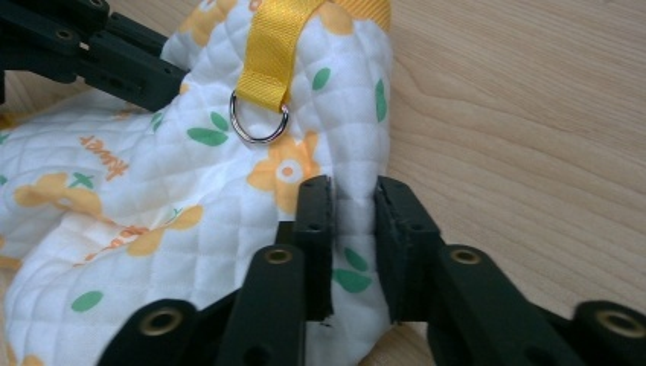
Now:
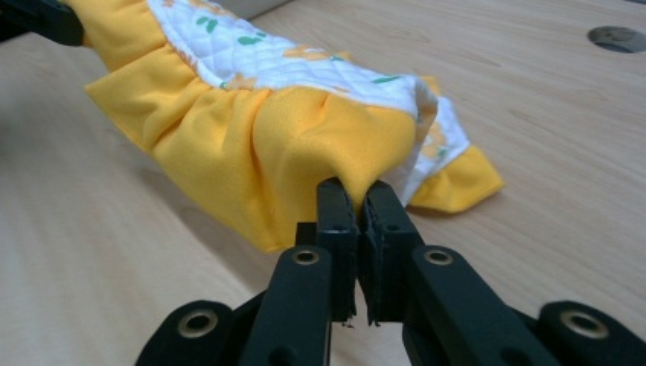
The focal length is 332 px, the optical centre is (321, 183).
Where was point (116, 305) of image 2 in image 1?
out of view
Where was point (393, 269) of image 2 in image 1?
on the gripper
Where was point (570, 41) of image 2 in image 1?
out of view
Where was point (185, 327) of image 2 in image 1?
on the gripper
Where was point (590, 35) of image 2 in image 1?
out of view
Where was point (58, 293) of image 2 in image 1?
out of view
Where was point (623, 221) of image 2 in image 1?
out of view
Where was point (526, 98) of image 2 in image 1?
out of view
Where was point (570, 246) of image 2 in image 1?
out of view
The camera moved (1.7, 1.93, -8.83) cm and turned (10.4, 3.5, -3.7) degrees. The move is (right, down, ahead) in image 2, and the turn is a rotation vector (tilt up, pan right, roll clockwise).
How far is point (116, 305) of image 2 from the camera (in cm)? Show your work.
Same point in image 1: out of view, so can't triangulate
Depth ≈ 18.1 cm
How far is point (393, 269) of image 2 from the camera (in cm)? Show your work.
Same point in image 1: it moves with the camera, so can't triangulate
Depth ≈ 7.7 cm
